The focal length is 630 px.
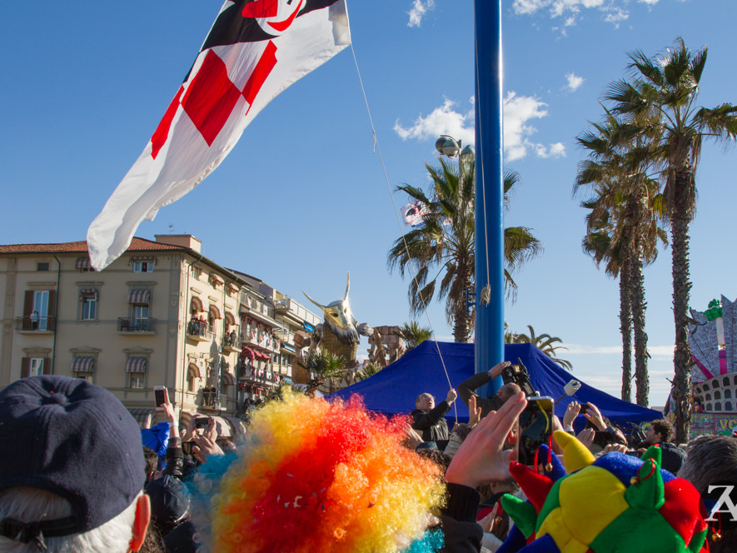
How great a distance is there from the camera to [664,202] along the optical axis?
47.6 ft

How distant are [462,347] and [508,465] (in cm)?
937

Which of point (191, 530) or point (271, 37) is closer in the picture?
point (191, 530)

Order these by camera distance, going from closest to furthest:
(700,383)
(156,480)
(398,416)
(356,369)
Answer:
(398,416), (156,480), (700,383), (356,369)

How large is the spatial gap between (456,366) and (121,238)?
6.75 meters

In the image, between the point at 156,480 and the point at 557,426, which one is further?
the point at 156,480

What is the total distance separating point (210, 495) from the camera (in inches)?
69.2

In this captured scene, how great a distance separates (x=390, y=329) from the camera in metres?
31.0

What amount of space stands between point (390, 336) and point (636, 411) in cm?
2120

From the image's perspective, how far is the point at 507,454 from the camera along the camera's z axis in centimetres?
180

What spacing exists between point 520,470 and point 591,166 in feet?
59.8

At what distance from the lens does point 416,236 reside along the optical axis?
54.5ft

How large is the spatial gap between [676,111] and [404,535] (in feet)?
49.6

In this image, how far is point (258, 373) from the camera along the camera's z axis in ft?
171

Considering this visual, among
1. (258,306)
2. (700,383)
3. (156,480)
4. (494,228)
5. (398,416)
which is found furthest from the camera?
(258,306)

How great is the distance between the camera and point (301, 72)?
225 inches

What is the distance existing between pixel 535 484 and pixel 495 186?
5.68 metres

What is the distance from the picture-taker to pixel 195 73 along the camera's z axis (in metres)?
5.73

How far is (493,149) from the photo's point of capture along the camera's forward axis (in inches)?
275

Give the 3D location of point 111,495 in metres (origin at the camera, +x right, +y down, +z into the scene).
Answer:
(-0.50, 0.43, 1.23)

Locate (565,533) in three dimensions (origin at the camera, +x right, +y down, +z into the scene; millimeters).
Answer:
(438, 570, 1379)

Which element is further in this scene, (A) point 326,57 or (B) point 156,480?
(A) point 326,57

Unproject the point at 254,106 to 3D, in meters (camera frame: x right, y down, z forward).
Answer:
(-1.03, -1.54, 5.67)
